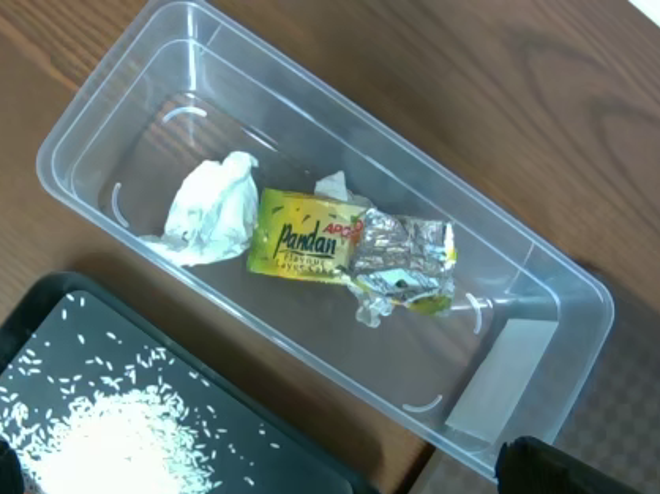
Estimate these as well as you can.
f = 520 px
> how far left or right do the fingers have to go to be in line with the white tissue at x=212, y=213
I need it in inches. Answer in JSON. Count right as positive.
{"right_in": -1.1}
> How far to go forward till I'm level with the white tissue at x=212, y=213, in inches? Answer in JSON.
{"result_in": 9.5}
